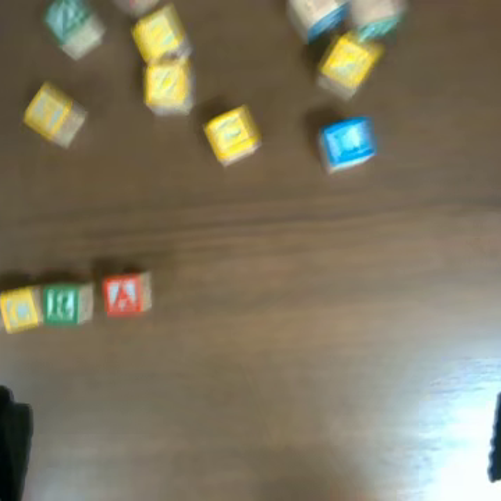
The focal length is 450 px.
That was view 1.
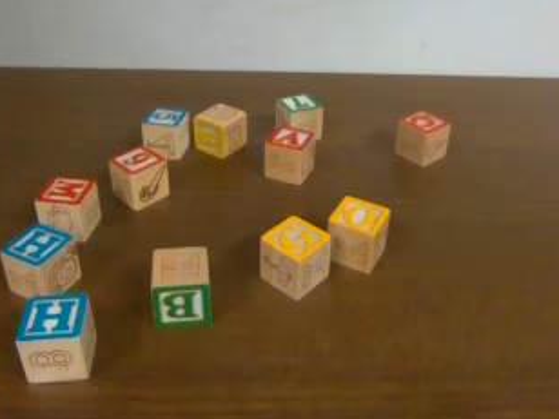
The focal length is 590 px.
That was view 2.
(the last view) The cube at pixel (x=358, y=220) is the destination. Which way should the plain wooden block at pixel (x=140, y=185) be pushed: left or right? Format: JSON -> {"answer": "right"}
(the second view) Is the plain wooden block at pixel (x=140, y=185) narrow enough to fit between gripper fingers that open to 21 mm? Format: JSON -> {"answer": false}
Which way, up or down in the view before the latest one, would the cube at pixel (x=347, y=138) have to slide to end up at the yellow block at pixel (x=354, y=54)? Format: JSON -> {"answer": "up"}
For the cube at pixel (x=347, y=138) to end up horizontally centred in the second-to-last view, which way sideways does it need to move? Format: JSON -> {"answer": "left"}
